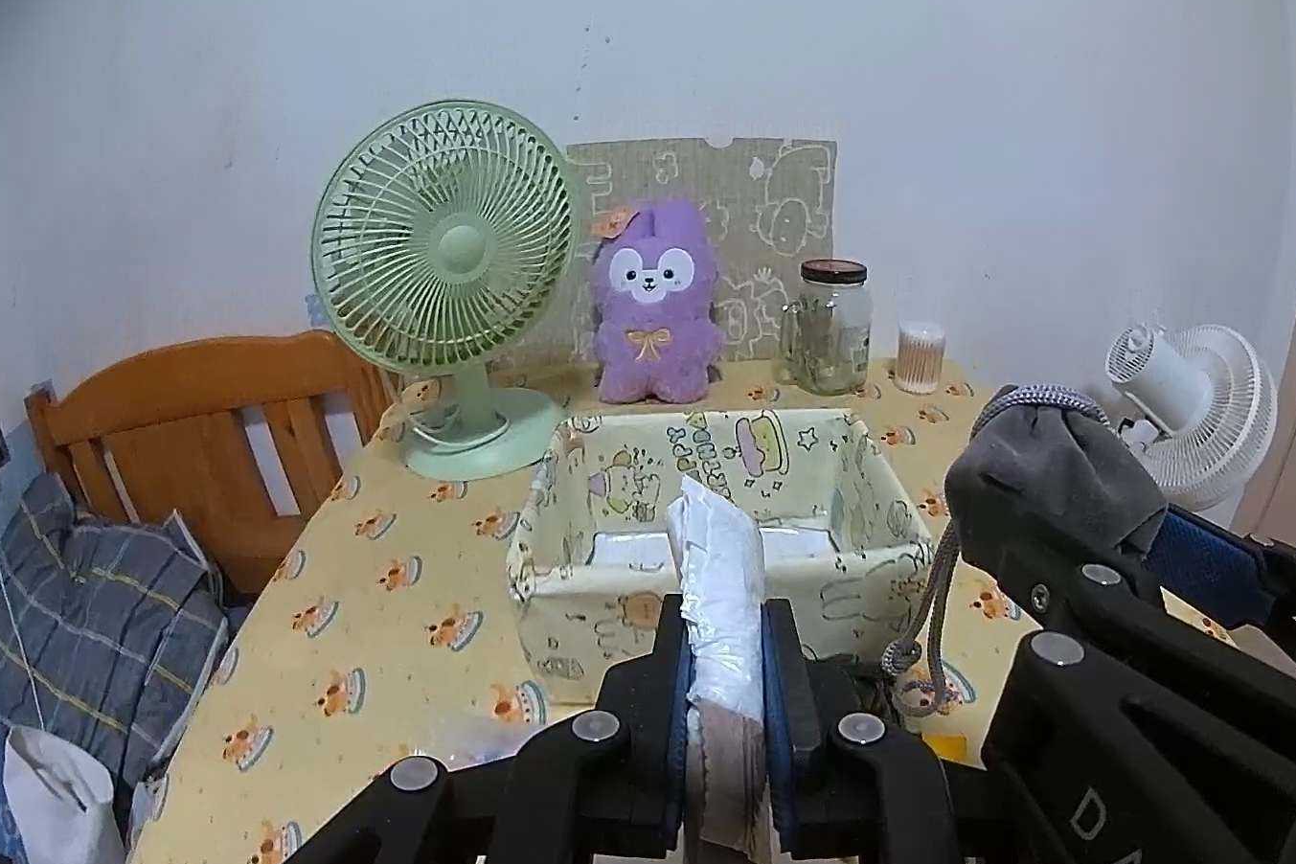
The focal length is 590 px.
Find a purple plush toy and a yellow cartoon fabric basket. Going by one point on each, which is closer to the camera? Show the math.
Purple plush toy: at (656, 308), depth ≈ 59.2 cm
Yellow cartoon fabric basket: at (867, 586), depth ≈ 25.6 cm
Comparison: 25.6 < 59.2
Answer: yellow cartoon fabric basket
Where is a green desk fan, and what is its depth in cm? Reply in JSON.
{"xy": [445, 261], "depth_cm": 36.7}
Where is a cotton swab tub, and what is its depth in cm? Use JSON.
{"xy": [921, 356], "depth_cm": 63.1}
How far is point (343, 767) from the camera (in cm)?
23.8
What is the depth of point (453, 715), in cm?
28.0
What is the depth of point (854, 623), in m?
0.269
